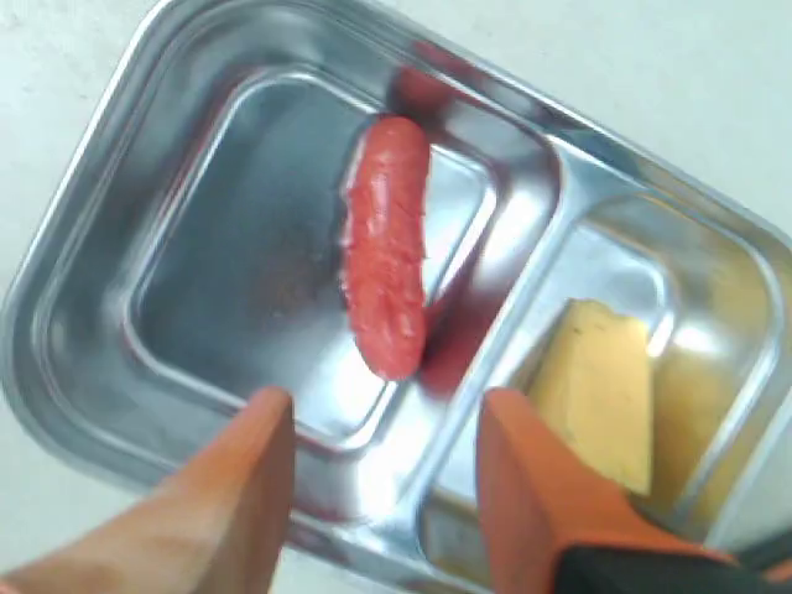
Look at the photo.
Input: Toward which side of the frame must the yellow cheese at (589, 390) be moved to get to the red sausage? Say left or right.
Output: left
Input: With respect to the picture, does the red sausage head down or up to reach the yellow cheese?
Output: down
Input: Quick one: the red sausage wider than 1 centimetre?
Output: yep
